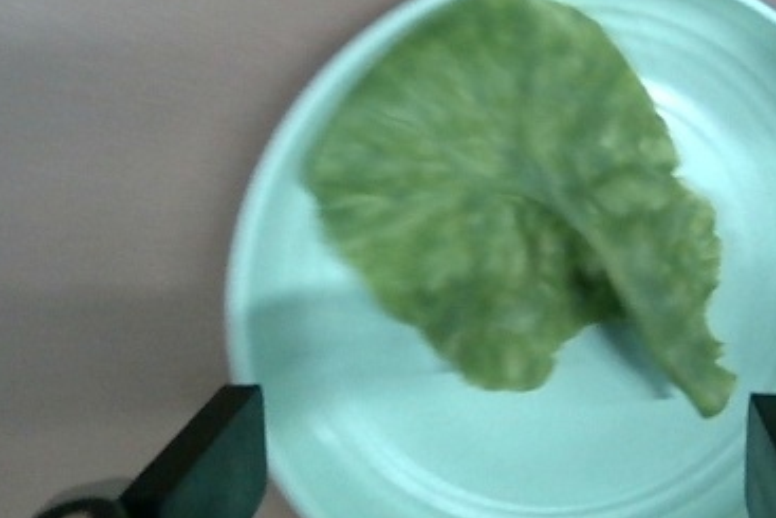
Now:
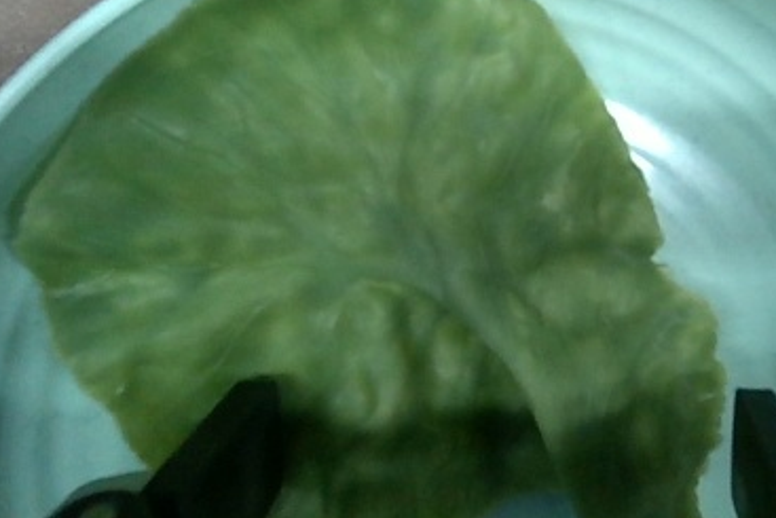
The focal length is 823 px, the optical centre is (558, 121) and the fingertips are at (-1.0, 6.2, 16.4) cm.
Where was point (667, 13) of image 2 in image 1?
[676, 20]
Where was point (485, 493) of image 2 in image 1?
[578, 318]
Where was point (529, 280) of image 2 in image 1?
[598, 190]
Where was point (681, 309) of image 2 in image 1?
[692, 204]
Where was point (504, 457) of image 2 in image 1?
[588, 296]
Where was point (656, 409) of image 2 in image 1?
[678, 265]
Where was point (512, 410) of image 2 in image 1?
[590, 268]
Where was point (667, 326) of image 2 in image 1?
[683, 215]
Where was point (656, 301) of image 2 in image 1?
[676, 200]
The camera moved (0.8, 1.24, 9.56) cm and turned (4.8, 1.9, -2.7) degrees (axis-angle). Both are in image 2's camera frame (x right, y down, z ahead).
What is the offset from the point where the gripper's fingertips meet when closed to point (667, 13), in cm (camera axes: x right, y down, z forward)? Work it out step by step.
Same point in image 1: (676, 20)
Lens distortion: small
Corrected for the turn = (676, 20) rotated by (-4.8, -1.9, 2.7) degrees = (651, 95)
Disparity in y = 95 - 13 = 82 px
Pixels from centre = 95 - 121 = -26 px
Depth = (focal length * move down - pixels from centre * move ahead) / disparity = (823 * 1.24 - (-26) * 9.56) / 82 = (1020.52 - (-248.56)) / 82 = 1269.08 / 82 = 15.5 cm
Right of the camera = (x - centre x) * depth / focal length = (667 - 558) * 15.5 / 823 = 2.1 cm
Down from the camera = (y - centre y) * depth / focal length = (13 - 121) * 15.5 / 823 = -2.0 cm
Offset = (right, down, depth) - fingertips = (2.1, -2.0, 15.5) - (-1.0, 6.2, 16.4) = (3.1, -8.2, -0.9) cm
If I closed now, would that point be between the fingertips? no
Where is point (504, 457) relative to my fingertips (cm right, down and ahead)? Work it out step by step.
Same point in image 1: (588, 296)
Lens distortion: small
Corrected for the turn = (588, 296) rotated by (-4.8, -1.9, 2.7) degrees = (551, 370)
Disparity in y = 370 - 457 = -87 px
Pixels from centre = 370 - 121 = 249 px
Depth = (focal length * move down - pixels from centre * move ahead) / disparity = (823 * 1.24 - 249 * 9.56) / (-87) = (1020.52 - 2380.44) / (-87) = -1359.92 / (-87) = 15.6 cm
Right of the camera = (x - centre x) * depth / focal length = (504 - 558) * 15.6 / 823 = -1.0 cm
Down from the camera = (y - centre y) * depth / focal length = (457 - 121) * 15.6 / 823 = 6.4 cm
Offset = (right, down, depth) - fingertips = (-1.0, 6.4, 15.6) - (-1.0, 6.2, 16.4) = (0.0, 0.2, -0.8) cm
If I closed now, would that point be between the fingertips? yes
